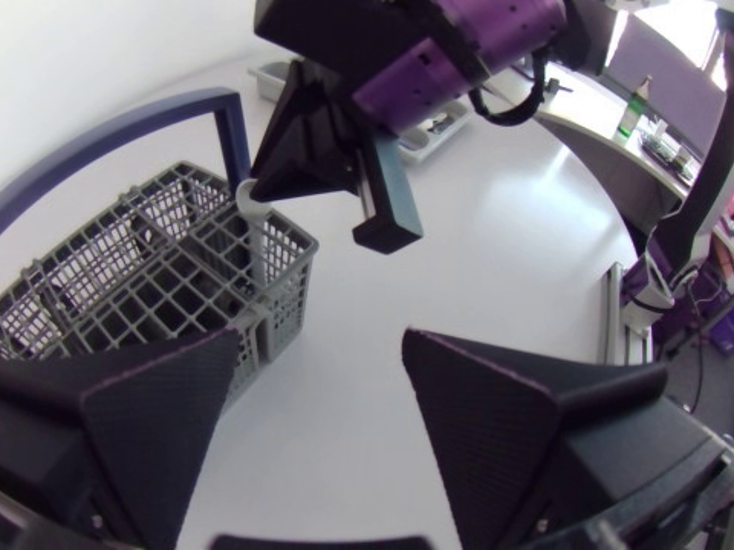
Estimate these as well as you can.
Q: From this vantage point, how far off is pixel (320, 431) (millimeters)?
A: 266 mm
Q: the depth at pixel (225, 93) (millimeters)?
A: 159 mm
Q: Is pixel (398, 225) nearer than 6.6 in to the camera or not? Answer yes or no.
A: Yes
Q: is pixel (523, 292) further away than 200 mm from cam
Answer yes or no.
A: Yes
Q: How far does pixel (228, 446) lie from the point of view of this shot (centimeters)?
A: 23.9 cm
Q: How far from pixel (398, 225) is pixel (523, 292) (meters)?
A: 0.339 m
